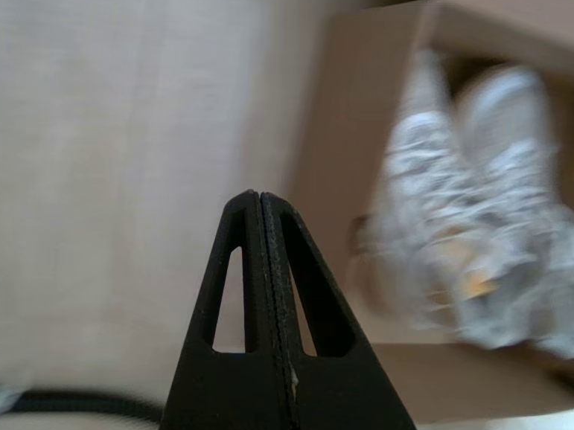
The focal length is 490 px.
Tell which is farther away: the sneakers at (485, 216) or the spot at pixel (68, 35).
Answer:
sneakers at (485, 216)
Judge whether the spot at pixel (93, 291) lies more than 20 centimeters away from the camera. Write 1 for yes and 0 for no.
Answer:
1
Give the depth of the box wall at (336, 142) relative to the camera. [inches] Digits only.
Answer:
14.9
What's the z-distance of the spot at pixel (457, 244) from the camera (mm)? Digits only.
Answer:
414
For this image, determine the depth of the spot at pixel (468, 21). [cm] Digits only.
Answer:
35.2
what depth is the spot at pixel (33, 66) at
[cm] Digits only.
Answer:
32.9
